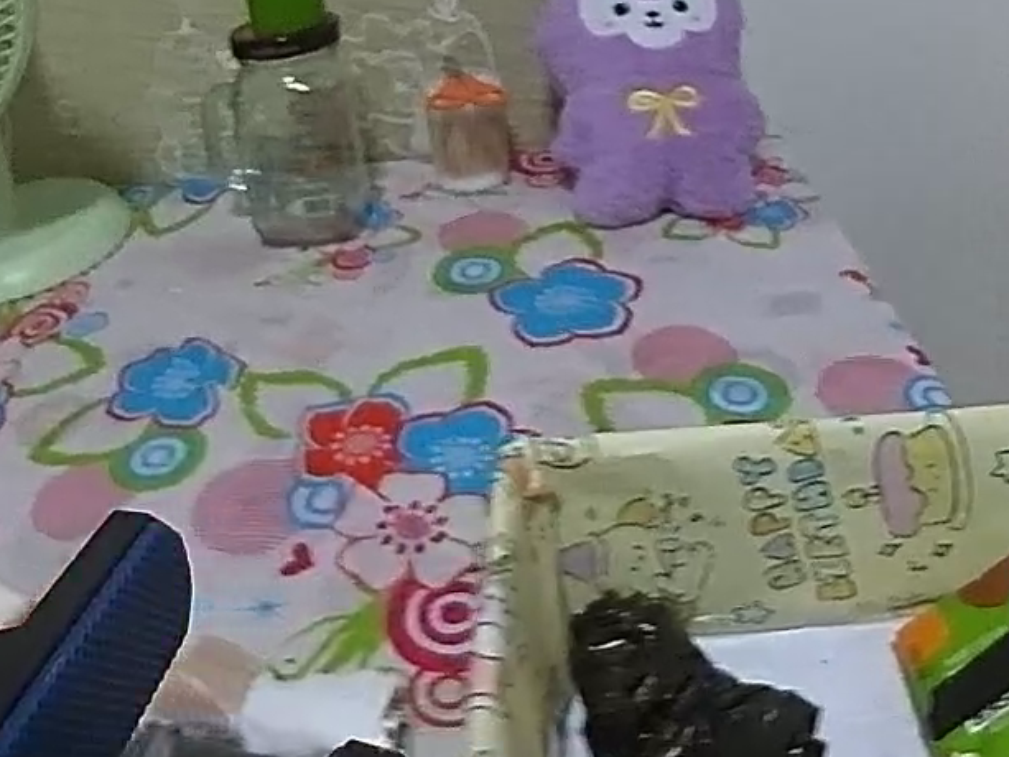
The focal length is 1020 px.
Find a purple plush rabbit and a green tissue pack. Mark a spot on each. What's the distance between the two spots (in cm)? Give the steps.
Purple plush rabbit: pixel (655, 73), depth ≈ 64.2 cm
Green tissue pack: pixel (990, 715), depth ≈ 26.4 cm
Gap across the image ≈ 26.0 cm
Depth gap = 64.2 - 26.4 = 37.8 cm
Straight-line distance = sqrt(gap across the image^2 + depth gap^2) = sqrt(26.0^2 + 37.8^2) = 45.9 cm
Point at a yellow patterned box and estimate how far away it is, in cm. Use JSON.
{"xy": [776, 525], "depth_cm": 30.8}
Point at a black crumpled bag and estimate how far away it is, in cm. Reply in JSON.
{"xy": [693, 739], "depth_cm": 26.5}
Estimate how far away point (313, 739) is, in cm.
29.2
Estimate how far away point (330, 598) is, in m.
0.371
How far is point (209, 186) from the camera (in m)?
0.745
